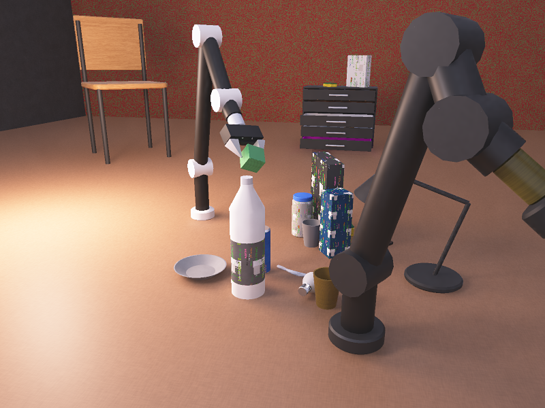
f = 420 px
Depth of the bottle at <247, 242> from the viewer?
Answer: 40.7 inches
Depth of the jar at <301, 211> from the viewer?
Answer: 56.4 inches
Depth of the surface at <356, 214> from the viewer?
Answer: 67.0 inches
Depth of the cube at <252, 158> from the viewer?
Answer: 47.1 inches
Depth of the surface at <263, 145> from the viewer?
Answer: 50.3 inches
Depth of the surface at <246, 246> from the viewer?
Answer: 40.8 inches
Distance of the box at <335, 221> from the lens?
Answer: 50.2 inches
Distance of the surface at <317, 287> from the lens?
Answer: 40.4 inches
